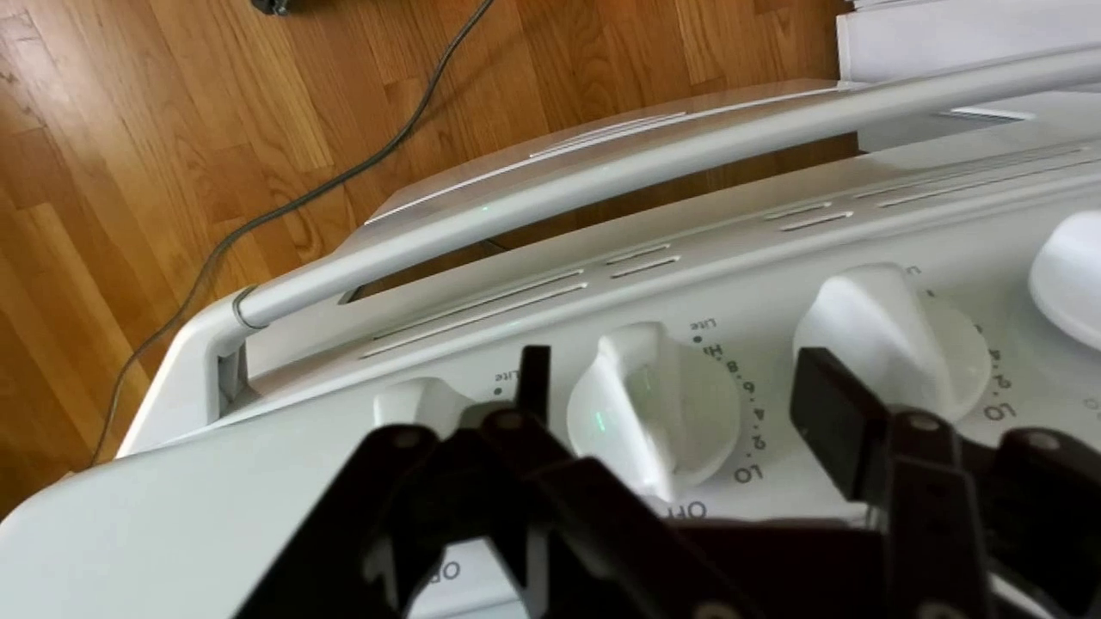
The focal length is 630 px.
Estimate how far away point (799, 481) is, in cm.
17.4
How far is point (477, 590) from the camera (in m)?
0.172
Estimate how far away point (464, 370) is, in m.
0.230
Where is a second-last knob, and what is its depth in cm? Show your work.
Position in the image: (648, 413)
Edges: (587, 368), (725, 459)
Span in pixels = √((725 - 587)² + (459 - 368)²) = 165 px
Real span ≈ 4.6 cm
Depth = focal length · real span / span in pixels = 630 · 4.6 / 165 = 17.6 cm
